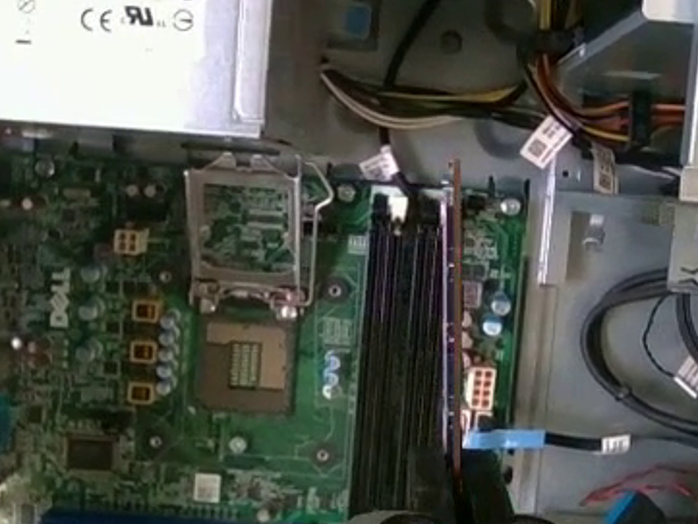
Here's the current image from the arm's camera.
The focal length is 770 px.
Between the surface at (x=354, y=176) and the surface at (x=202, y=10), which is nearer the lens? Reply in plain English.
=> It's the surface at (x=202, y=10).
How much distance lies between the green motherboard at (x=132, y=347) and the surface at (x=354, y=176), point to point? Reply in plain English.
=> That's roughly 12.2 centimeters.
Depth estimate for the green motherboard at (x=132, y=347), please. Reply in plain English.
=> About 34.1 centimeters from the camera.
